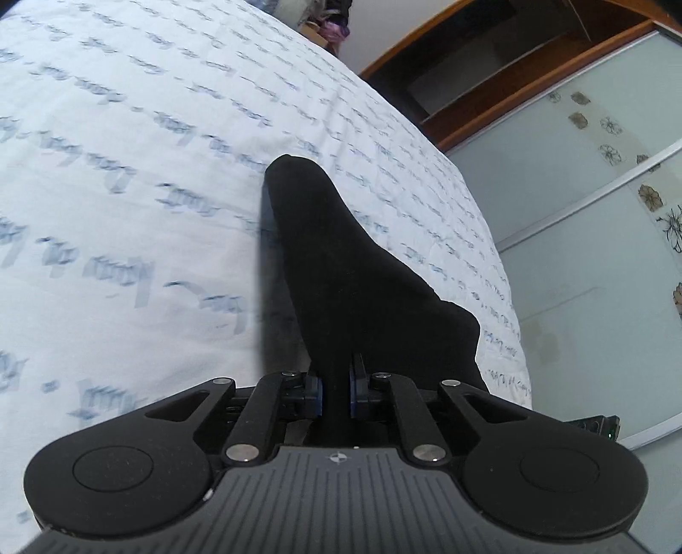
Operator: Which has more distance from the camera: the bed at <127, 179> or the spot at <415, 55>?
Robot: spot at <415, 55>
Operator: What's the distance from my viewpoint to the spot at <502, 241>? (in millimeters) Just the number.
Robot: 1047
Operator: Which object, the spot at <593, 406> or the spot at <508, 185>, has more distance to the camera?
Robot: spot at <508, 185>
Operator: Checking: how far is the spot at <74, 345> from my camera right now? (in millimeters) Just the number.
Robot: 114
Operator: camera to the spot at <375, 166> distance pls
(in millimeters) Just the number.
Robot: 416
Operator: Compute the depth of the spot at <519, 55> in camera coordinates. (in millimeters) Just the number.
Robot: 2097
